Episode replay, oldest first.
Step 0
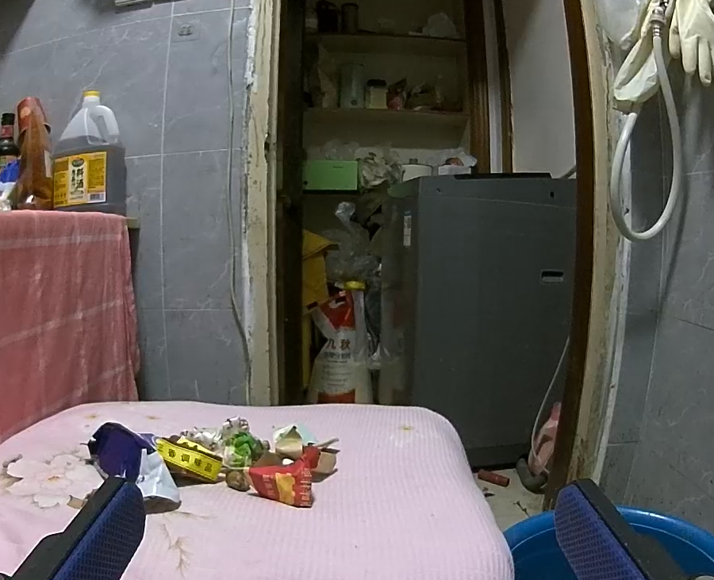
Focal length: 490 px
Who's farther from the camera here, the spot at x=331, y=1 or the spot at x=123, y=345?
The spot at x=331, y=1

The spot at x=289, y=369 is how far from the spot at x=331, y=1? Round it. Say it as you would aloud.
One hundred seventy centimetres

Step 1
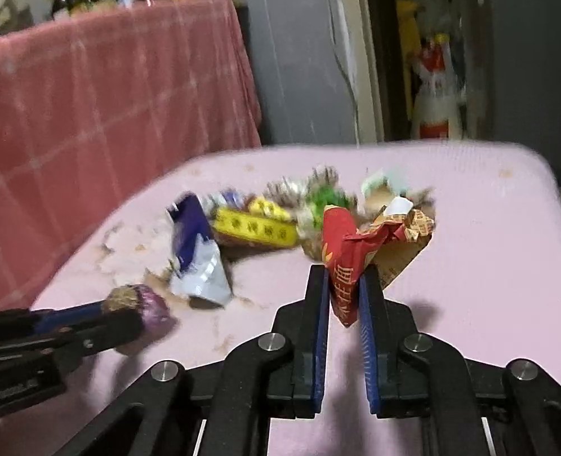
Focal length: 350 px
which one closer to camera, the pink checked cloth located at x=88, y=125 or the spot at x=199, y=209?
The spot at x=199, y=209

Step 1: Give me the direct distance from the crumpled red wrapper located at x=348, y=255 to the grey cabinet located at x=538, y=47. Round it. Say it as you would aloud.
One hundred seven centimetres

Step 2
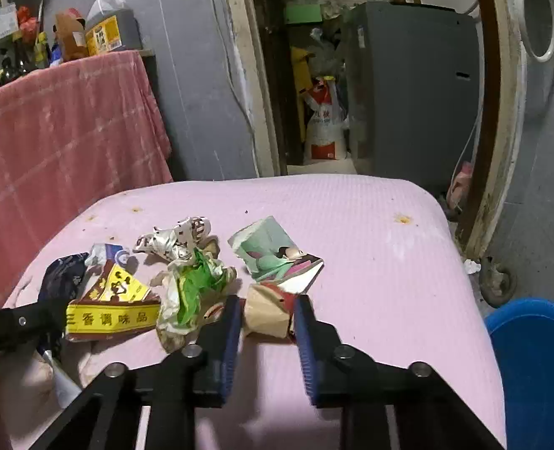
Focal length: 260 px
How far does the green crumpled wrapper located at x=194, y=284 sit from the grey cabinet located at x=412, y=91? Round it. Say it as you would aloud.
Ninety-eight centimetres

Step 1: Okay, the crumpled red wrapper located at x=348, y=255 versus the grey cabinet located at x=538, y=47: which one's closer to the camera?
The crumpled red wrapper

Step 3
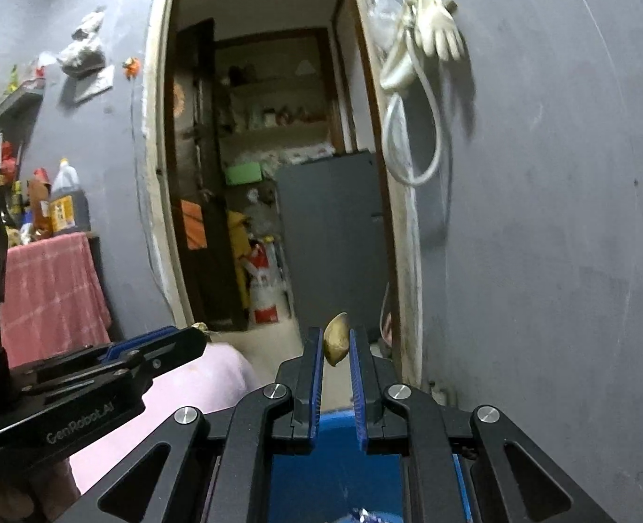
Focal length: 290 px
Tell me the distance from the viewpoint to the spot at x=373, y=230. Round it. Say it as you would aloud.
One hundred nineteen centimetres

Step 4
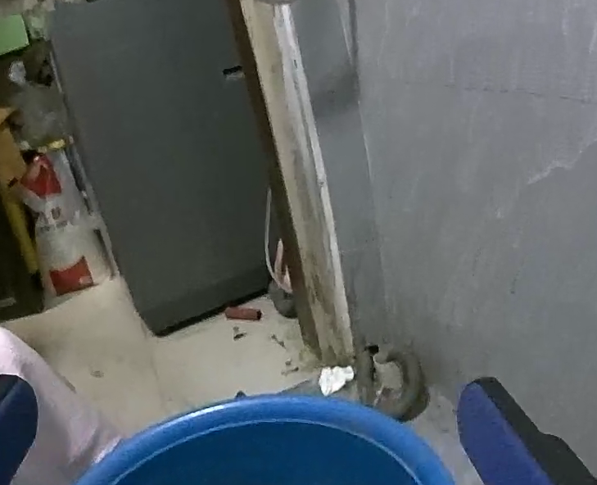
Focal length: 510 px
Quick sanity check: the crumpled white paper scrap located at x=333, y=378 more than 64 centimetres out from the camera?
Yes

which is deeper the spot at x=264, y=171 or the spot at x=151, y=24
The spot at x=264, y=171

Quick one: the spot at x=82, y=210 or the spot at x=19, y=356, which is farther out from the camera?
The spot at x=82, y=210

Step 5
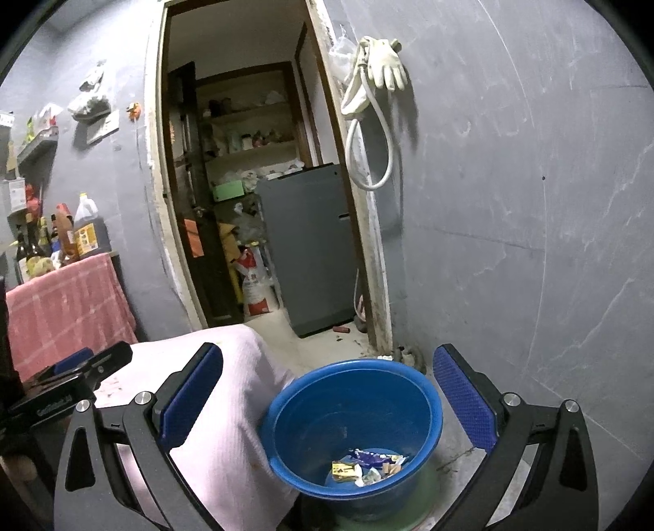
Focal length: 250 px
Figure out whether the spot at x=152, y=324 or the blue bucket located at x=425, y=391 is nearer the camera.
The blue bucket located at x=425, y=391

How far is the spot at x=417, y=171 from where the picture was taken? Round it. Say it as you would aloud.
Seventy centimetres

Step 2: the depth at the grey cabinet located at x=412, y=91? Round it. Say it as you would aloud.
Seventy-six centimetres

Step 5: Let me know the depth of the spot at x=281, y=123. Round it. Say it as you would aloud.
One hundred eighty-five centimetres

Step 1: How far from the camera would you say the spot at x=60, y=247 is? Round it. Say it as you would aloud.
Thirty-five centimetres

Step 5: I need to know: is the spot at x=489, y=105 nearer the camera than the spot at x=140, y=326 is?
Yes

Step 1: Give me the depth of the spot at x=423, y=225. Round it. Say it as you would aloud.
Twelve centimetres

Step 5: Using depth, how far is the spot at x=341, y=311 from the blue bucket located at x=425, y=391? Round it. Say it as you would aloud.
One hundred four centimetres

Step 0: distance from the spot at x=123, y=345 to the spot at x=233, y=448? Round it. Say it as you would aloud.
Forty-seven centimetres

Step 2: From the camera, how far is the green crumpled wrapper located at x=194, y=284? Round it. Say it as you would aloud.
Thirteen centimetres

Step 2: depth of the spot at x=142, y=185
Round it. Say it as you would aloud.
Forty-nine centimetres

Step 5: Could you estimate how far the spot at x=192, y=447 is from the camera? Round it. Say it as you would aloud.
Twenty centimetres

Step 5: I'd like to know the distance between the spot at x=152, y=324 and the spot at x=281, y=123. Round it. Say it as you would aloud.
One hundred eighty-four centimetres

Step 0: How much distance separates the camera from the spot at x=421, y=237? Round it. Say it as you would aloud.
One hundred twenty-four centimetres

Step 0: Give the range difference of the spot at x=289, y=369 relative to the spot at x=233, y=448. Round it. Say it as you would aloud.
One hundred thirty-six centimetres

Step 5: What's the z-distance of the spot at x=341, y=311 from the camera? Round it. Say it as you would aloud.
One hundred thirty-seven centimetres

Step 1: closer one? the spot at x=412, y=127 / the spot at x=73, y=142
The spot at x=73, y=142

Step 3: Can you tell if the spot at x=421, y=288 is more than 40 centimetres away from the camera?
Yes

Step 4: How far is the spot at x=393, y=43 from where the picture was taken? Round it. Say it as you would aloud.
Sixty-eight centimetres

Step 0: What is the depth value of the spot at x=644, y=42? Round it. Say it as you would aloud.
Seventy-two centimetres

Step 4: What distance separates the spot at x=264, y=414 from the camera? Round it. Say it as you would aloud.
Thirty-six centimetres

